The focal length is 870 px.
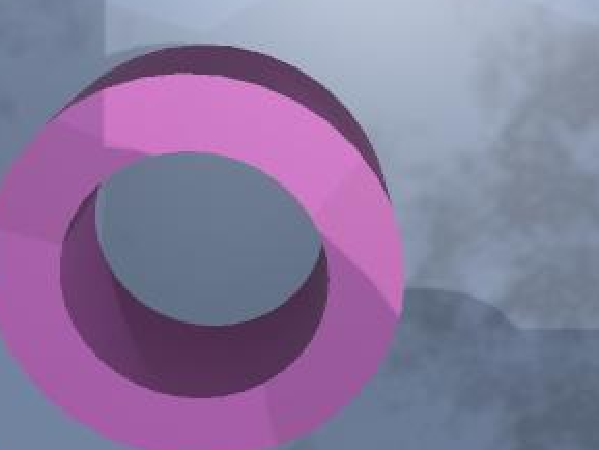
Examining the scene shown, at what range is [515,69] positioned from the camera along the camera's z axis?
114 mm

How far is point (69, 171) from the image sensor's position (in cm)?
9.9

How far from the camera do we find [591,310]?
126 millimetres

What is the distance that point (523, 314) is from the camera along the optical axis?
126 mm

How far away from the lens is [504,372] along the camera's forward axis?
0.130 meters

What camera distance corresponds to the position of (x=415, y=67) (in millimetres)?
113
